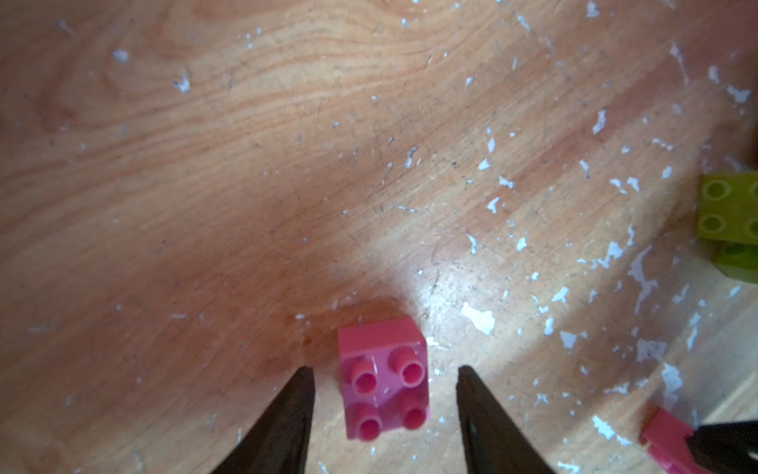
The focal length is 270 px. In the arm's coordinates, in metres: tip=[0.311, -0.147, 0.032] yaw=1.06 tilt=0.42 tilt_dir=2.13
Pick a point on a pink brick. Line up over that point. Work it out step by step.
Pink brick: at (383, 349)
Spot straight below the gripper: (383, 379)
Offset right in the image ≈ -0.001 m
Offset up in the image ≈ 0.011 m
Image right, in the arm's axes = (cos(yaw), sin(yaw)) = (cos(1.06), sin(1.06)) = (0.489, 0.872)
Image up, in the arm's axes = (-sin(yaw), cos(yaw)) = (-0.872, 0.489)
Move = offset right * image right + offset up * image up = -0.001 * (0.489, 0.872) + 0.011 * (-0.872, 0.489) = (-0.010, 0.005) m
Target = tip + move = (0.311, -0.147) + (-0.010, 0.005) = (0.301, -0.142) m
Distance to move = sqrt((-0.010)^2 + 0.005^2) = 0.011 m
Lined up before moving (within 0.02 m)? 0.011 < 0.02, so yes
